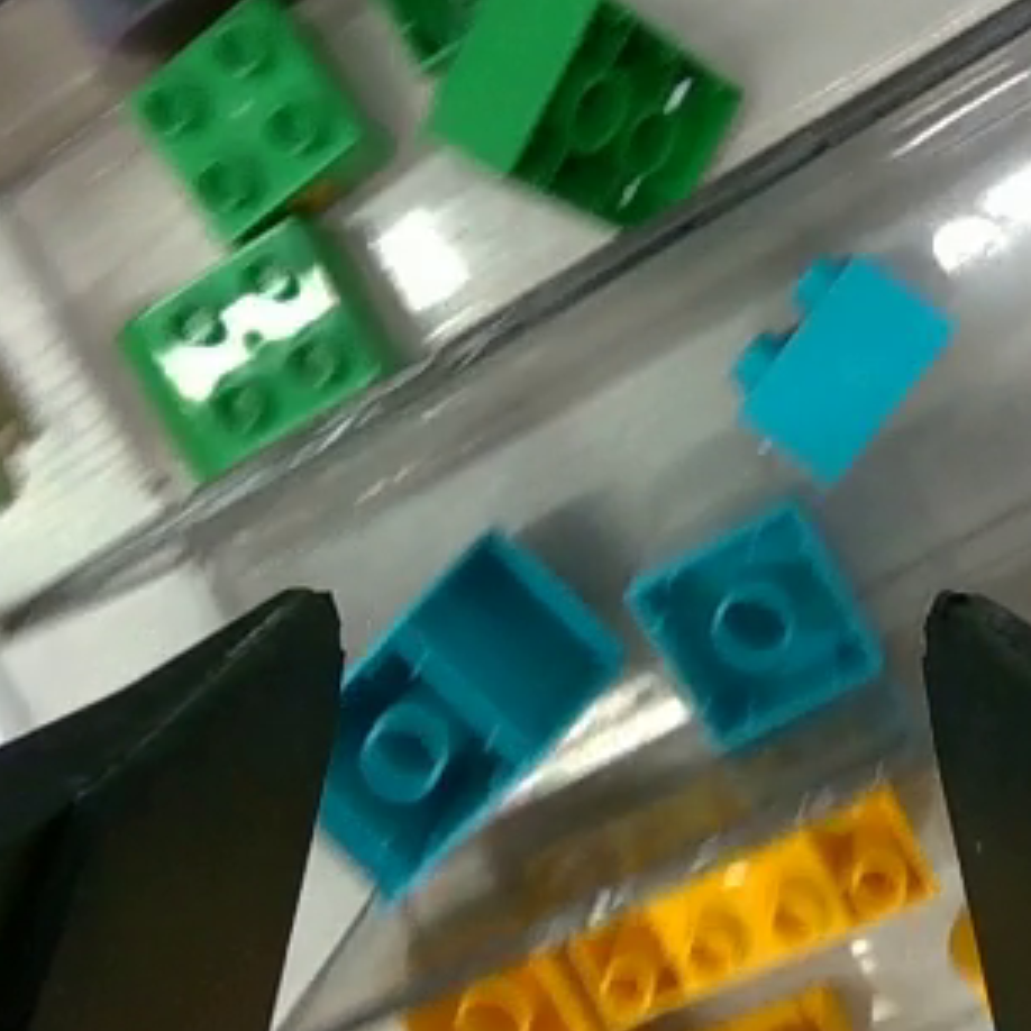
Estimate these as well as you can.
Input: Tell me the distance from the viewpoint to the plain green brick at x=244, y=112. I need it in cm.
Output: approx. 22.3 centimeters
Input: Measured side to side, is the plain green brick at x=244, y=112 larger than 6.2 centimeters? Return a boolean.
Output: false
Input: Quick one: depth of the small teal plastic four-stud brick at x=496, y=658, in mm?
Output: approx. 211 millimeters
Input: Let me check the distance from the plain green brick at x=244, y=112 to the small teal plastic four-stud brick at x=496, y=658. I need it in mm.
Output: approx. 100 millimeters
